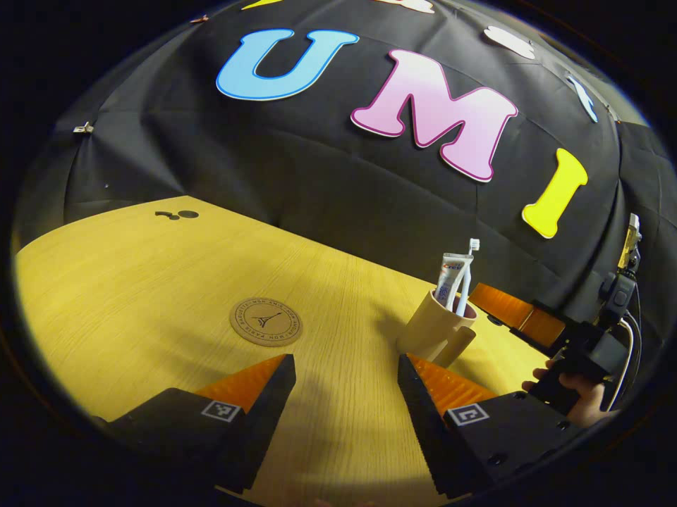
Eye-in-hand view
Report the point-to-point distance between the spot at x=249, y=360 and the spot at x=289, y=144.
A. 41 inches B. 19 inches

B

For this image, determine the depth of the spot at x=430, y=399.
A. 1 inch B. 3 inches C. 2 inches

B

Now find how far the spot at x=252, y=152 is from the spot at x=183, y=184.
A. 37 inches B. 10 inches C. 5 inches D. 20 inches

B

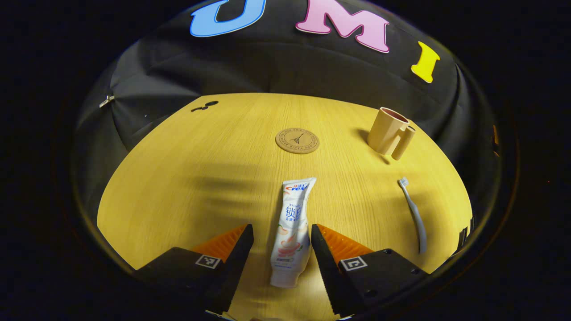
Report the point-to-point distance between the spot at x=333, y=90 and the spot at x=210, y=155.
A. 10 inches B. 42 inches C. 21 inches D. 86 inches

C

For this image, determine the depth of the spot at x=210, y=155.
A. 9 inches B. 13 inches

A

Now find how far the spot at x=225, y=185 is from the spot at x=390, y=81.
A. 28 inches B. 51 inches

A

